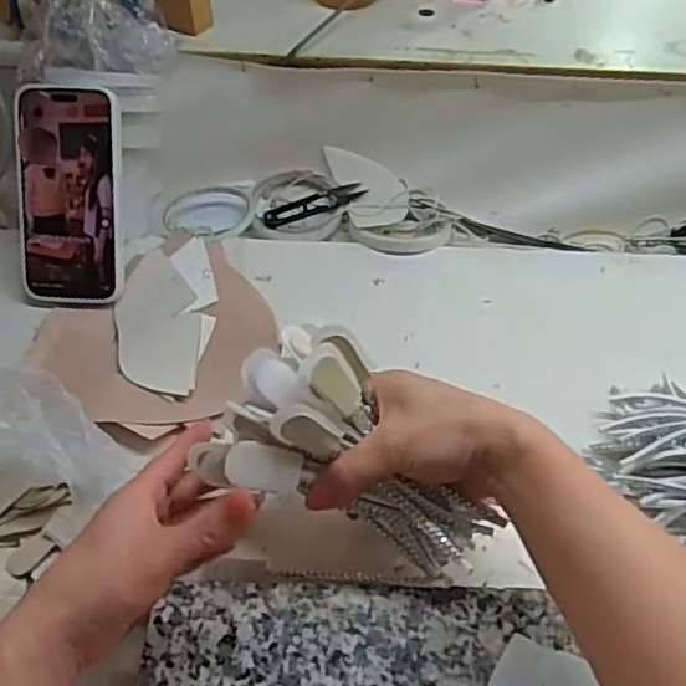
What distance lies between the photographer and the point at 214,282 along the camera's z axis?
579mm

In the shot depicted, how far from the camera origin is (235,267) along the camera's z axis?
2.000 feet

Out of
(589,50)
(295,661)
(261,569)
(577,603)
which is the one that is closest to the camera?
(577,603)

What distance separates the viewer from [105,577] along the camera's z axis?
0.341m

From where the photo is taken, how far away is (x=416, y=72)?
65.9 centimetres

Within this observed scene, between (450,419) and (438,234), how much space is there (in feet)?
0.988

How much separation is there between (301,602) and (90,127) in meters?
0.386

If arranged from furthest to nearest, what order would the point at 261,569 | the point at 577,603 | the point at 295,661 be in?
the point at 261,569, the point at 295,661, the point at 577,603

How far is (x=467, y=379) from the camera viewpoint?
0.541 m

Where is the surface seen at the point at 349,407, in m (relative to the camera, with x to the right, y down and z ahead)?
(0.004, 0.035, 0.389)

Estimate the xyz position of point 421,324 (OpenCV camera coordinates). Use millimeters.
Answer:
(63, -14, 576)

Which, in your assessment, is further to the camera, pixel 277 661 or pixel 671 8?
pixel 671 8

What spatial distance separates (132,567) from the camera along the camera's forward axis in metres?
0.345

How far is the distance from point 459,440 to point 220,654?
0.175 meters

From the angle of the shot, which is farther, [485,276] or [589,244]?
[589,244]

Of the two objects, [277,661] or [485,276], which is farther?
[485,276]

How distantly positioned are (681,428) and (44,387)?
1.351 ft

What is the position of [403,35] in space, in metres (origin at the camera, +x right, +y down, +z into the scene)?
(0.056, -0.287, 0.672)

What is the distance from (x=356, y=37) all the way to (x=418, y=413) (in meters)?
0.423

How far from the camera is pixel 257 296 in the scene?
22.66 inches

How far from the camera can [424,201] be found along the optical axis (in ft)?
2.255

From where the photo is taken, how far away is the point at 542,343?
1.853 feet

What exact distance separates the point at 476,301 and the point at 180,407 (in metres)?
0.253
